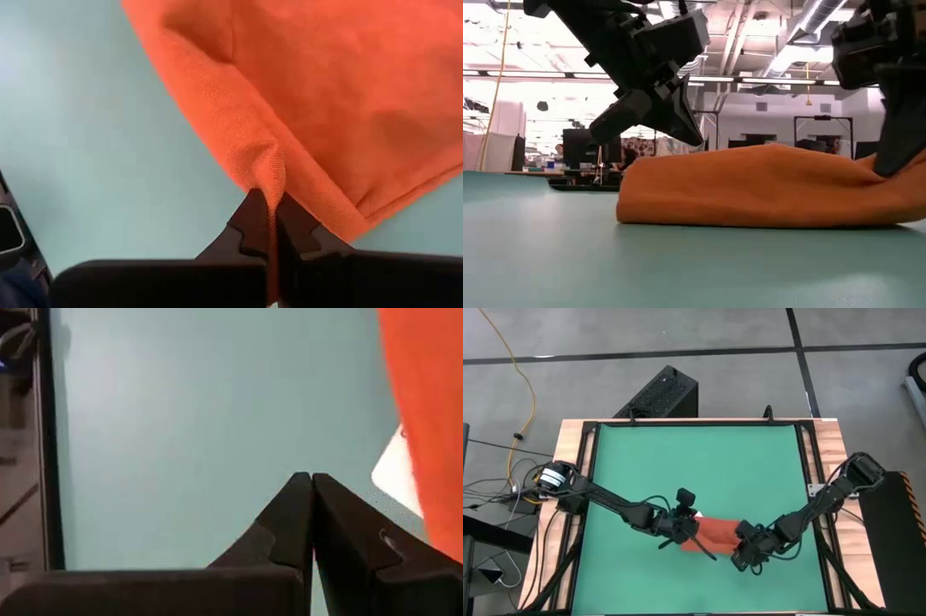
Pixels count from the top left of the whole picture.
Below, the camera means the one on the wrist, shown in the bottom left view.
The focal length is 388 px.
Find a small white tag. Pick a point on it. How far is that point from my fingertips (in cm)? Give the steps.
Where the fingertips would meet: at (309, 491), depth: about 11.0 cm
Small white tag: at (400, 472), depth: about 16.3 cm
Ahead = object depth - fingertip depth = 16.3 - 11.0 = 5.3 cm
Right of the fingertips: about 4.3 cm
Down from the fingertips: about 0.1 cm
Distance = sqrt(ahead^2 + right^2 + down^2) = sqrt(5.3^2 + 4.3^2 + 0.1^2) = 6.8 cm
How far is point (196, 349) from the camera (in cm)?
27.6
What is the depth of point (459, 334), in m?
0.15
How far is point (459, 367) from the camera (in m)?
0.15
